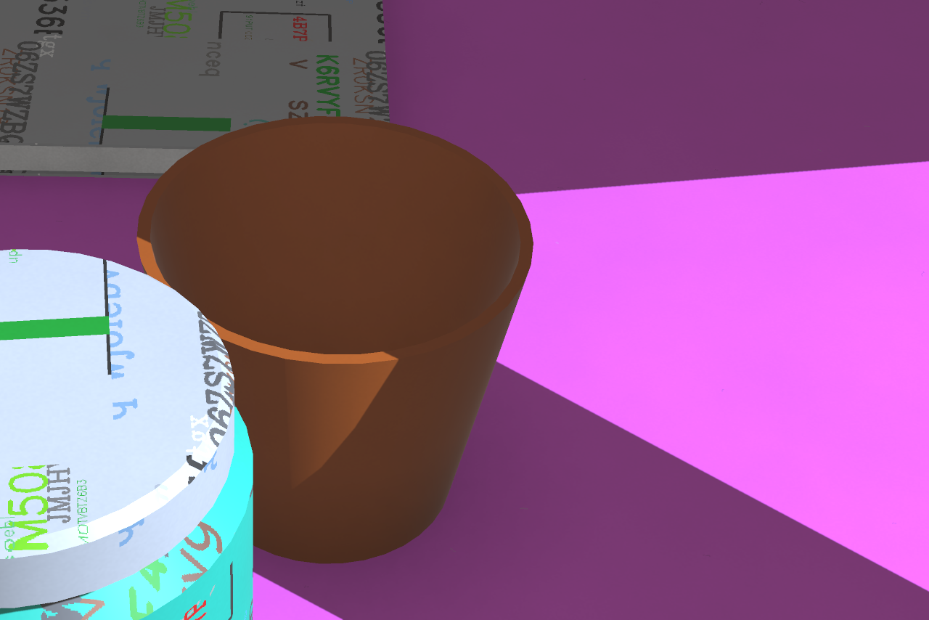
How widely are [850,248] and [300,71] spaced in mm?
183

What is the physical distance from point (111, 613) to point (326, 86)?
0.33 m

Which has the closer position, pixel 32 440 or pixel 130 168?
pixel 32 440

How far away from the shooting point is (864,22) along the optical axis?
67.5 centimetres

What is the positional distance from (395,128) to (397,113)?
145mm

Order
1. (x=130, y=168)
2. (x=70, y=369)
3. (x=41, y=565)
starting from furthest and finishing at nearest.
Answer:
1. (x=130, y=168)
2. (x=70, y=369)
3. (x=41, y=565)

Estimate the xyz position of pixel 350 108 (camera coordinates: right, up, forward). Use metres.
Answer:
(-0.036, 0.063, 0.588)

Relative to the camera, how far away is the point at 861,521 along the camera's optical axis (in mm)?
487

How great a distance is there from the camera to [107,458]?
288 mm

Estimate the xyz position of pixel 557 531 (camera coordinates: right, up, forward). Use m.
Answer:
(0.024, -0.056, 0.476)

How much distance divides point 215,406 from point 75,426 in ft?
0.07

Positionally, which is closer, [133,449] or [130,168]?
[133,449]

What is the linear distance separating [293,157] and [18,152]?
0.13 meters

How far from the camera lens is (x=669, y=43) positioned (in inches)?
25.75

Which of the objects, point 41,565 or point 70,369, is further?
point 70,369

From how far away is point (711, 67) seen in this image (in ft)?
2.11

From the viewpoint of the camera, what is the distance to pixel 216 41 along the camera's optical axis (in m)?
0.61

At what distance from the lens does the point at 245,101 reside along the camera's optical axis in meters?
0.59

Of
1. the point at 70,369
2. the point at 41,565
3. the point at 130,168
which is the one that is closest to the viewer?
the point at 41,565

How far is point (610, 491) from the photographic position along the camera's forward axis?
488mm

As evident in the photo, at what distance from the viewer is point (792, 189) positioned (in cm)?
59.4

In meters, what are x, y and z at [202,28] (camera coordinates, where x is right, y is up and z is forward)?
(-0.086, 0.093, 0.617)

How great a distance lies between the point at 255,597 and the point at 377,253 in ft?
0.31
